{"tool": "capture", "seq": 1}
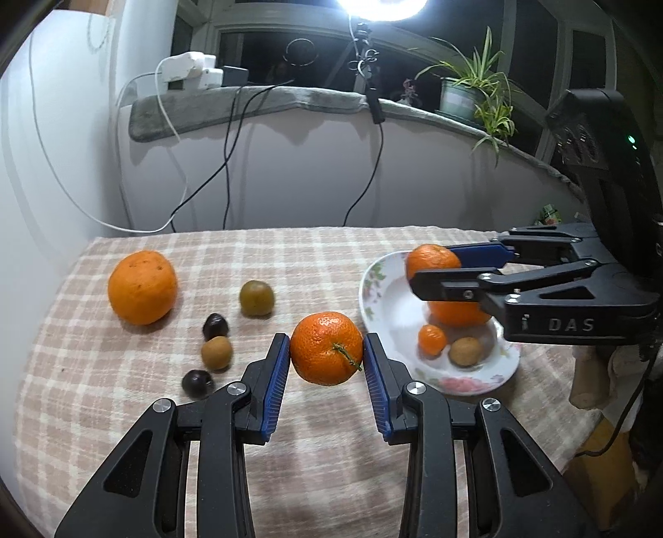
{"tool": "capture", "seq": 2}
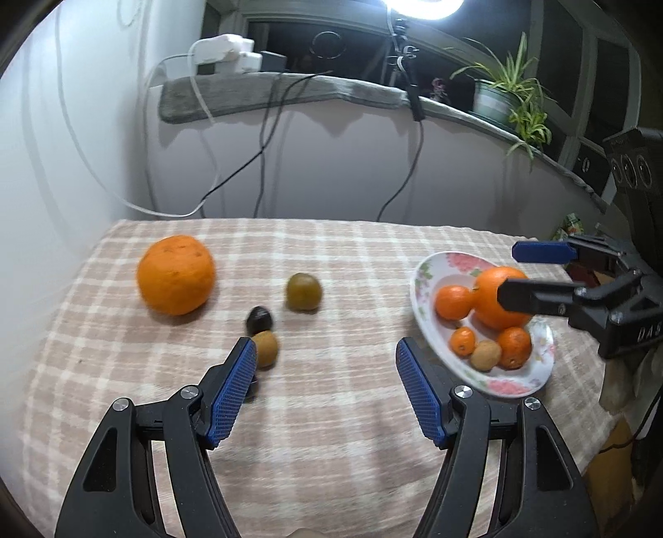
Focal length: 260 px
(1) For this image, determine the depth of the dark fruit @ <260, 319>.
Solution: ~18.8 centimeters
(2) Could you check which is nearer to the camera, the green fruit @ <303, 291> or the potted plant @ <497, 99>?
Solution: the green fruit
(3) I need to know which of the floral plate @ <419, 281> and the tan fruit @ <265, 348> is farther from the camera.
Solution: the floral plate
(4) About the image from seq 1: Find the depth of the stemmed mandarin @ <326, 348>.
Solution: ~10.9 centimeters
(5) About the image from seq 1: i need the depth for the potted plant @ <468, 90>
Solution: ~41.7 centimeters
